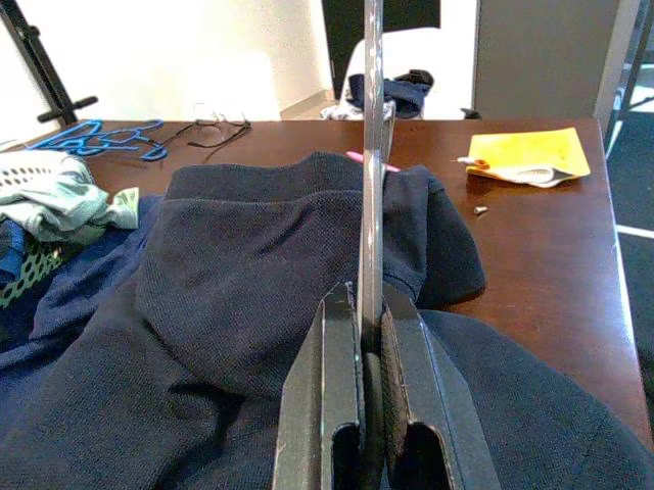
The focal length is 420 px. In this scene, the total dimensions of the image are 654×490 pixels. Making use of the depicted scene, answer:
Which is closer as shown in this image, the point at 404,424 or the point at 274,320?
the point at 404,424

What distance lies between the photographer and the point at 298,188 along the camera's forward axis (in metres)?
0.175

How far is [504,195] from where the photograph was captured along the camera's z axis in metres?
0.394

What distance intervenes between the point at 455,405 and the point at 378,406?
1.5 cm

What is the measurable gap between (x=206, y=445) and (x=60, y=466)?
4.8 cm

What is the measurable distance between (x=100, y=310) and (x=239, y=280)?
82 mm

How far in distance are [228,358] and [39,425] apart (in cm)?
7.2

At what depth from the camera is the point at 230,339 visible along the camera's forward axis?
0.526ft

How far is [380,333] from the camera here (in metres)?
0.090

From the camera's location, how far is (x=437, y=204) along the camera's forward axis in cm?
25.4

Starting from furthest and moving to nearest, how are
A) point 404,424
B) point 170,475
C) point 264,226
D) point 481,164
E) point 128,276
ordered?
point 481,164, point 128,276, point 264,226, point 170,475, point 404,424

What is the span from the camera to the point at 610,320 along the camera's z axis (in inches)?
10.25

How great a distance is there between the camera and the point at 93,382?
0.163 metres

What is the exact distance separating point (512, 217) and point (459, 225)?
124 millimetres

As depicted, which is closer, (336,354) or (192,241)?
(336,354)

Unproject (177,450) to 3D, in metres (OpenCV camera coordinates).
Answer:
(-0.052, 0.072, 0.142)

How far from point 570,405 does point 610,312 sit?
0.114m

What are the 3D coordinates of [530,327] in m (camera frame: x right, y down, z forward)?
(0.131, 0.054, 0.265)

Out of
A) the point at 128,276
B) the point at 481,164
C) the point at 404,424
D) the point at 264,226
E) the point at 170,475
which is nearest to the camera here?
the point at 404,424

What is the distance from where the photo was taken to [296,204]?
165mm

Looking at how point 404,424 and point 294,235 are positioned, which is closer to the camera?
point 404,424

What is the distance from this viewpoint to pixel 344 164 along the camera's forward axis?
172 mm

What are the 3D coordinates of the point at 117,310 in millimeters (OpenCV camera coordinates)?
(-99, 32, 194)
